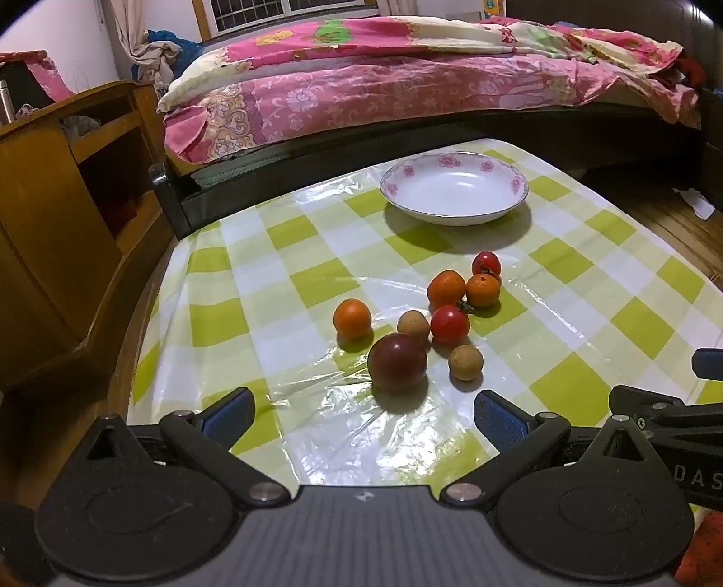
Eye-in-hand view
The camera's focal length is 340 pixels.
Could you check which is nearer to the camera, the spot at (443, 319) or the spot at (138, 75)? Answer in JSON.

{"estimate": "spot at (443, 319)"}

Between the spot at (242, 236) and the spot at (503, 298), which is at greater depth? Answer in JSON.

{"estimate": "spot at (242, 236)"}

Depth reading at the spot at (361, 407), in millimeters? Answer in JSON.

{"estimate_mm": 228}

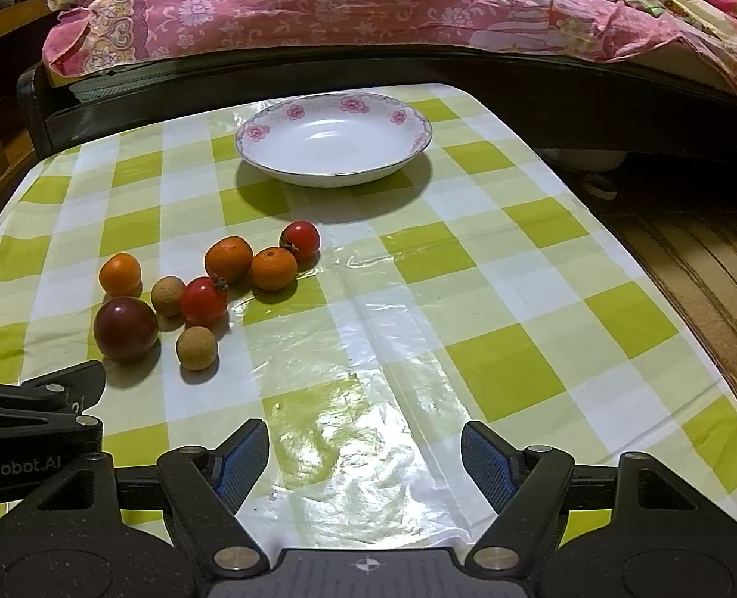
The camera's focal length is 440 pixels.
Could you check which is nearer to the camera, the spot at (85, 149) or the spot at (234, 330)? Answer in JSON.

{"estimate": "spot at (234, 330)"}

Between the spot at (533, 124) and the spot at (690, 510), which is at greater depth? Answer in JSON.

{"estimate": "spot at (533, 124)"}

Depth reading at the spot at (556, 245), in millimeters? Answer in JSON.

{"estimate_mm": 321}

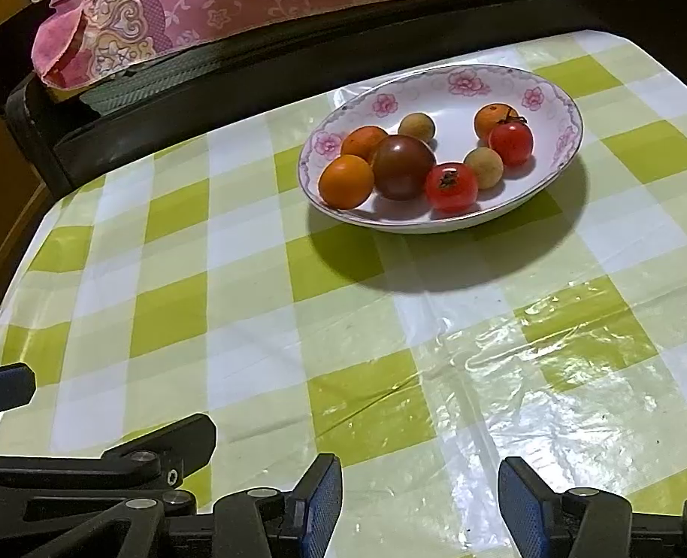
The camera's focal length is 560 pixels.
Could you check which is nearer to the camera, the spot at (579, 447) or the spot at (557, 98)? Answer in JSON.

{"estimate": "spot at (579, 447)"}

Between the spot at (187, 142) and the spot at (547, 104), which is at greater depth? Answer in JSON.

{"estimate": "spot at (187, 142)"}

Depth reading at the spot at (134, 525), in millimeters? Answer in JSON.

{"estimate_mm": 79}

